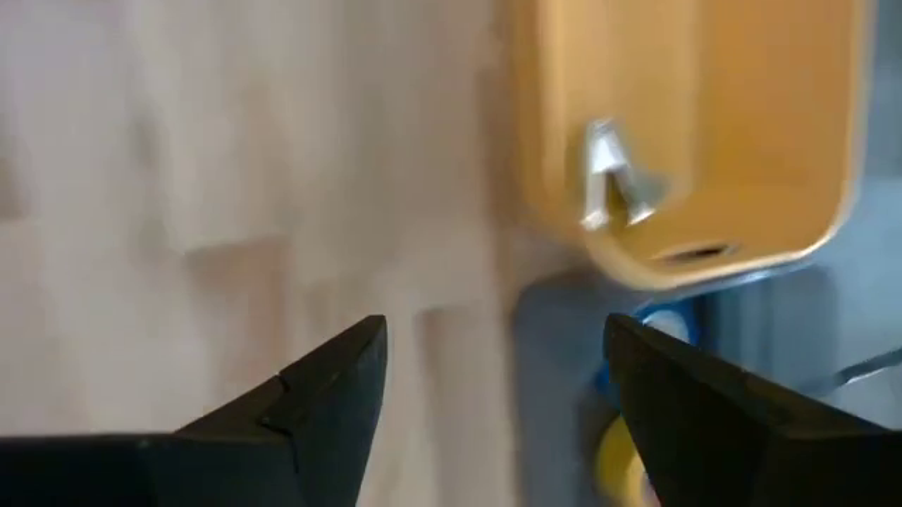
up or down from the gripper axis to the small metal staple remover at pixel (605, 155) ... up
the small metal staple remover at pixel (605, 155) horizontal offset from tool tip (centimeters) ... right by 6
